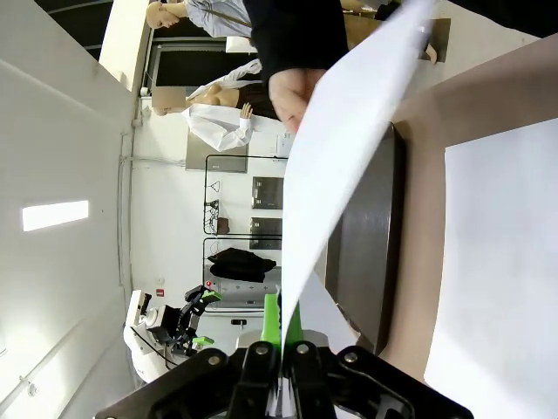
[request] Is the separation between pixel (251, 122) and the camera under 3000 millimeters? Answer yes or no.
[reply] Yes.
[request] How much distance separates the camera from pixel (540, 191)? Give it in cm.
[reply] 20.3 centimeters.
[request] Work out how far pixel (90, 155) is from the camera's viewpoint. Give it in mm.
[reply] 2913 millimeters.
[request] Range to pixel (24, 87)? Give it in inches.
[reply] 61.7 inches.
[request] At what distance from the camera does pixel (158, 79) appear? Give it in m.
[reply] 4.242 meters.
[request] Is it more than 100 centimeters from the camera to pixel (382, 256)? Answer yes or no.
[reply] No.
